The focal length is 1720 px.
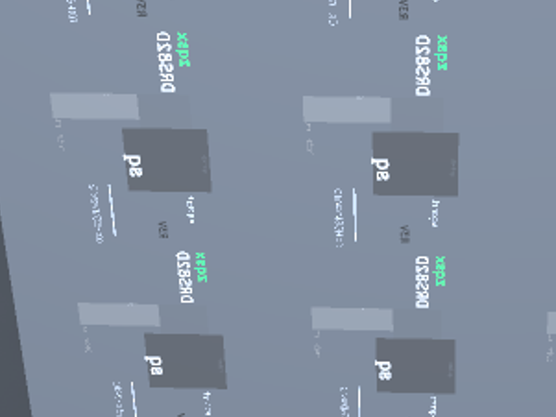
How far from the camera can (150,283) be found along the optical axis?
40.4cm

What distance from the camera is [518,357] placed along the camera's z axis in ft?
1.33

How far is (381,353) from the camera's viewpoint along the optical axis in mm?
408

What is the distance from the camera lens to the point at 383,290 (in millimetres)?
398

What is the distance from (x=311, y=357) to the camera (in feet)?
1.35

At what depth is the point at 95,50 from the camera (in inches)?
14.73
